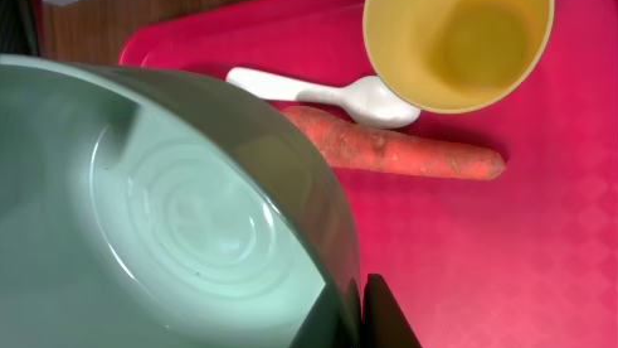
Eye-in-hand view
To get the red tray @ x=515, y=259 over to the carrot @ x=355, y=146, would it have to go right or left in the image?
=> Left.
In image coordinates, must the carrot @ x=355, y=146 move up or down to reach the red tray @ x=515, y=259?
=> Down.
